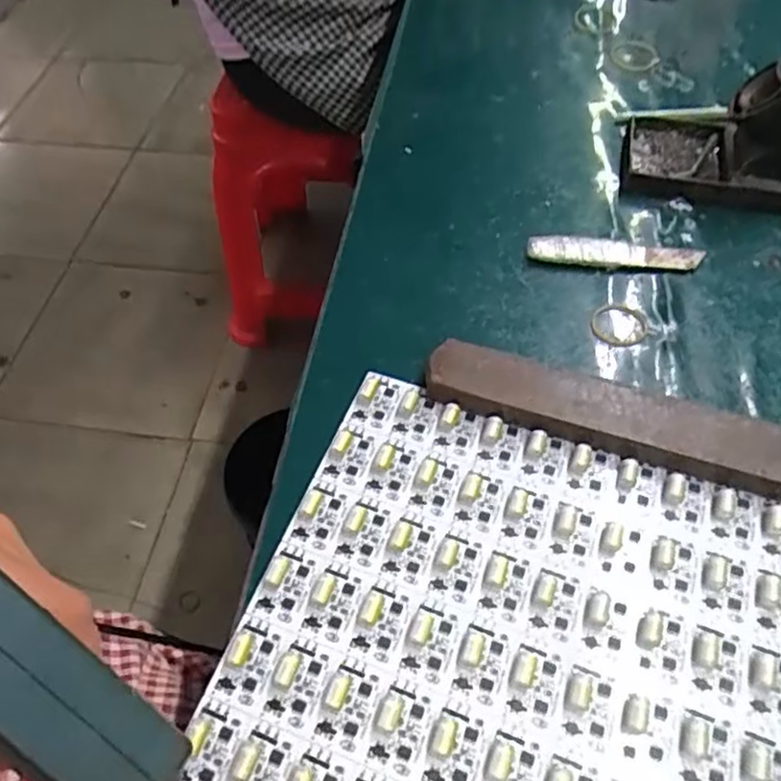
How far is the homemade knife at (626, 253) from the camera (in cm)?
40.7
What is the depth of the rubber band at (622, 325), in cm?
37.6
